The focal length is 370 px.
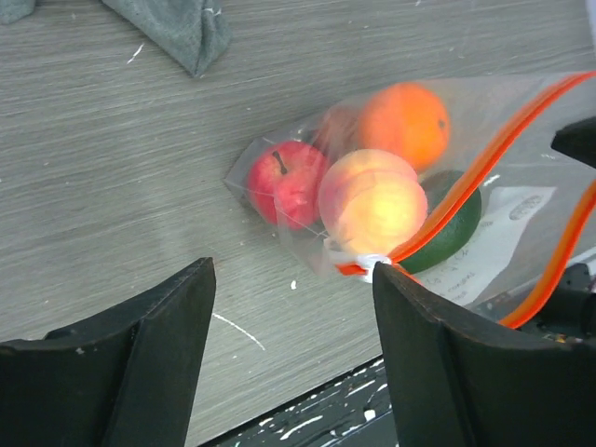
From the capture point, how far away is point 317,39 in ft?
1.31

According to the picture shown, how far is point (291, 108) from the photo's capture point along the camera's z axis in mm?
388

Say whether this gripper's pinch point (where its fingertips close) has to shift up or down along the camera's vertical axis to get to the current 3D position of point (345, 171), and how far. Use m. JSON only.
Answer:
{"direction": "up", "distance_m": 0.055}

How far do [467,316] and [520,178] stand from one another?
504 millimetres

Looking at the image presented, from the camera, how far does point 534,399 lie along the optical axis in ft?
0.17

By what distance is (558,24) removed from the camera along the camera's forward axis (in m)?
0.54

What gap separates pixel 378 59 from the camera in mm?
427

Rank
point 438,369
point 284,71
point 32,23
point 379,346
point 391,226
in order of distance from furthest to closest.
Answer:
point 379,346, point 284,71, point 32,23, point 391,226, point 438,369

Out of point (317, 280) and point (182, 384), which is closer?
point (182, 384)

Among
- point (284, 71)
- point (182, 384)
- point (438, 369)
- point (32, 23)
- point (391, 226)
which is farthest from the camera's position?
point (284, 71)

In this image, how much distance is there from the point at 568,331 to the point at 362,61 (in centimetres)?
42.8

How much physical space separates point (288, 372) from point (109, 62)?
0.35 m

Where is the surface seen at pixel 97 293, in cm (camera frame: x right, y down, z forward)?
(-17.8, 6.1, 32.1)

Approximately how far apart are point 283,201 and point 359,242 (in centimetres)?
8.2

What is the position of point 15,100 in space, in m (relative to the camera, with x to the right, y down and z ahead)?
(-0.236, -0.104, 0.301)

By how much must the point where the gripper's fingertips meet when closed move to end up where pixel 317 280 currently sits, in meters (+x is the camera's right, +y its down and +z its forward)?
(0.023, 0.043, 0.247)

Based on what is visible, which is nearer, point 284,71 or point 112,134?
point 112,134

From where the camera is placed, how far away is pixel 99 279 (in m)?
0.32

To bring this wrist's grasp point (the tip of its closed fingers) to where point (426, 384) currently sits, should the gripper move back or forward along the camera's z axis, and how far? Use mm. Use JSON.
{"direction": "back", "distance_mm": 63}

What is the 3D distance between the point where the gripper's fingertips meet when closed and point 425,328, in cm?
7.1

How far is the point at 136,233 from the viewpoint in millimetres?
333

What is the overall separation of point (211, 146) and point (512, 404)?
340 millimetres

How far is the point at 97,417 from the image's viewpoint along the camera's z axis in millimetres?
65

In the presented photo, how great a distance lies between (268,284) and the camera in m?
0.38

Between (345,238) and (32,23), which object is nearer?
(345,238)

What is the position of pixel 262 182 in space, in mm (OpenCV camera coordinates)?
(-31, -36, 312)

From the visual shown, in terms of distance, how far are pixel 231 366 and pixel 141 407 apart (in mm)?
303
